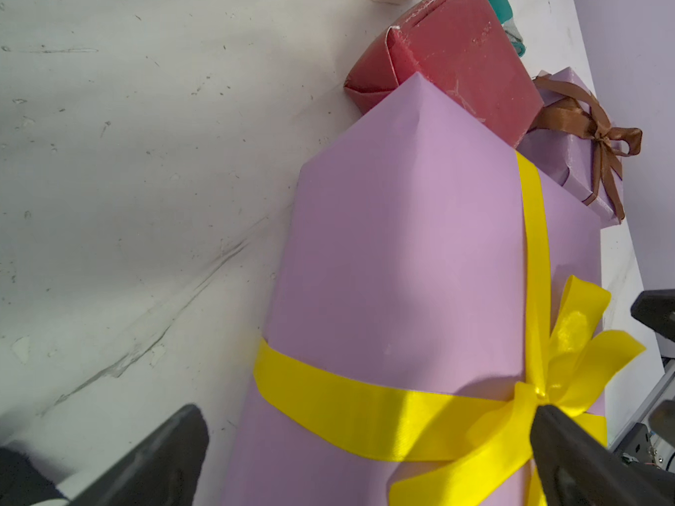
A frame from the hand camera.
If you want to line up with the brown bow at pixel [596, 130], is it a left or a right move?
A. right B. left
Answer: A. right
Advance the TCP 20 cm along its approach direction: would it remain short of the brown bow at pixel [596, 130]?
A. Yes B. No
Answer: A. Yes
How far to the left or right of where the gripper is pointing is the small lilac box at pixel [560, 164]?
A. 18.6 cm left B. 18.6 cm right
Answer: B. 18.6 cm right
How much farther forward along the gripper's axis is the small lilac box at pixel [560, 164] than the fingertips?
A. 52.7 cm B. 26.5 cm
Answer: B. 26.5 cm
